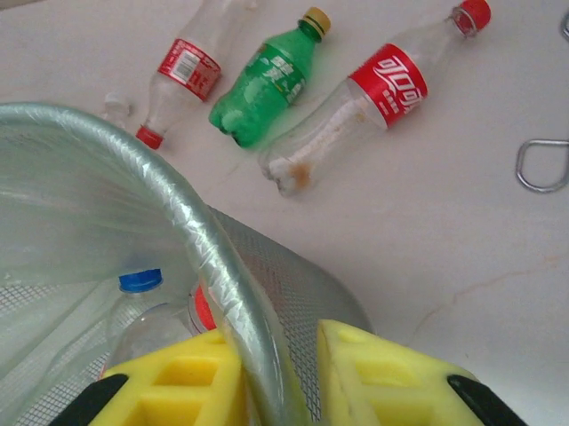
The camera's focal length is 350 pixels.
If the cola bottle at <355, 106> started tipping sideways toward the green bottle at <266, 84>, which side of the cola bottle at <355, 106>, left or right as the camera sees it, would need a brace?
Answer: left
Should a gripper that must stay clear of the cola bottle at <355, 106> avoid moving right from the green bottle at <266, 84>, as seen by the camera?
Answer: yes
